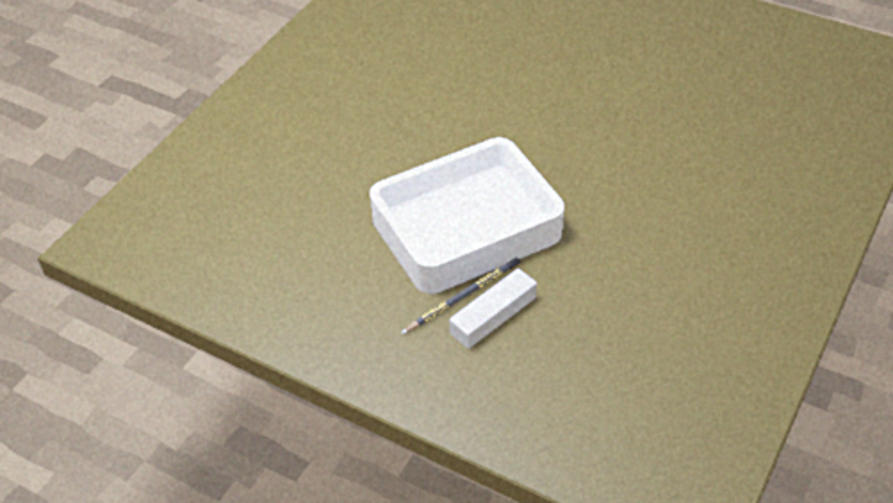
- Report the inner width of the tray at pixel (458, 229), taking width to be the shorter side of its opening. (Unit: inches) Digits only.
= 4.4
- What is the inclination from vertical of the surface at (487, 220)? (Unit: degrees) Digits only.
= 90
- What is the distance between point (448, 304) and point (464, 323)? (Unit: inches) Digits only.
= 1.7
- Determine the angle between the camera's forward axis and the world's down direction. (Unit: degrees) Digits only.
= 42
